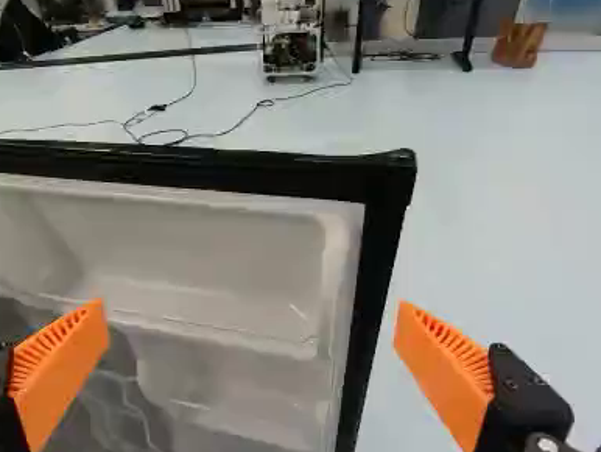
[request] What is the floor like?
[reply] Smooth, pale and light-colored
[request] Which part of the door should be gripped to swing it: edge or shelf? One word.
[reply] Edge
[request] From the camera, how far is pixel (52, 261) in m?
[reply] The camera is 0.41 metres from pixel (52, 261).
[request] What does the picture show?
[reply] An orange-fingered gripper is near an open, black-edged door with white molded shelves inside, with cables and equipment on the pale floor beyond.
